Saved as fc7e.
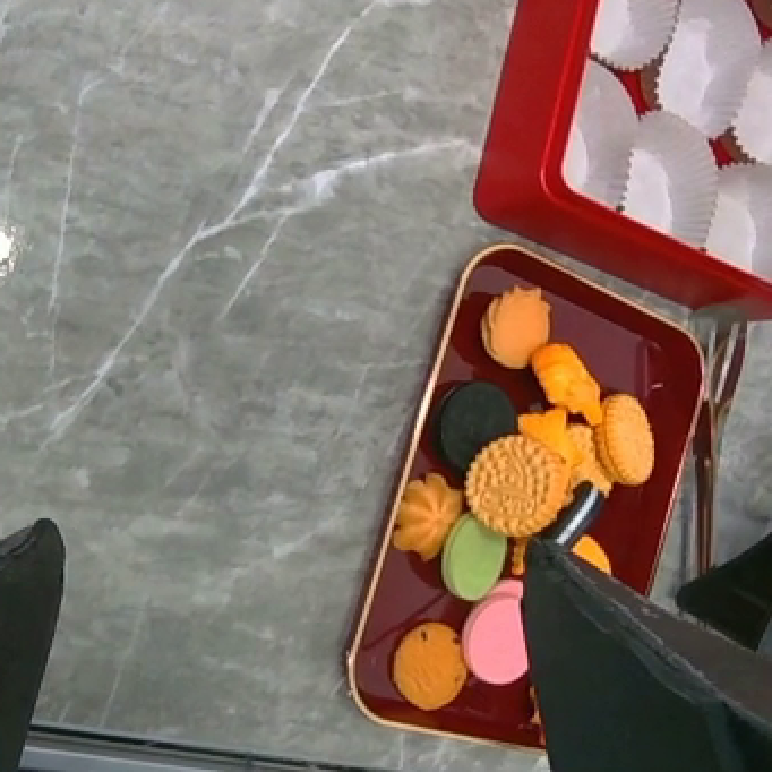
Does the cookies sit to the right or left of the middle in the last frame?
Right.

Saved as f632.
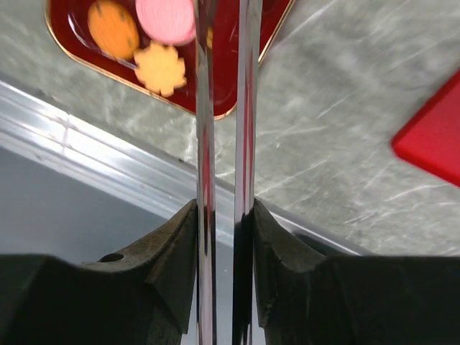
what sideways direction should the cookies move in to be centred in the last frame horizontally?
Right.

